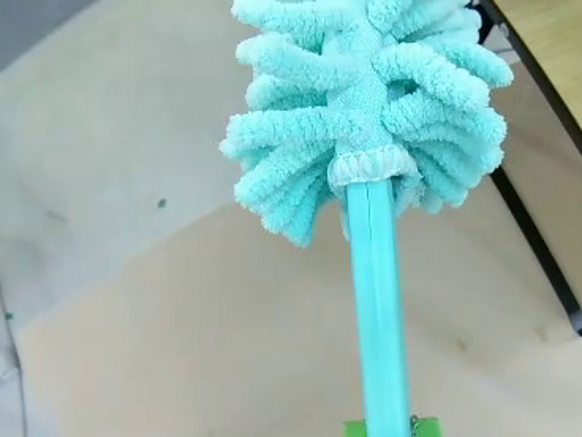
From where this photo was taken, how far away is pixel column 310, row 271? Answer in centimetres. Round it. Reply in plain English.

Maybe 41 centimetres.

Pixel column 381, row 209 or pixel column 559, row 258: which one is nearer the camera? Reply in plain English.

Pixel column 381, row 209 is in front.

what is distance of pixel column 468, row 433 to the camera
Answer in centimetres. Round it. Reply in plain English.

Roughly 36 centimetres.

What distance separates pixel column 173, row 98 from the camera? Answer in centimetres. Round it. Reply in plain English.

I'd say 150 centimetres.

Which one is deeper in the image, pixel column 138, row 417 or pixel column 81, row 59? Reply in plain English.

I think pixel column 81, row 59.

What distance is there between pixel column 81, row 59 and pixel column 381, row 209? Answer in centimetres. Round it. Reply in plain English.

Around 169 centimetres, point to point.

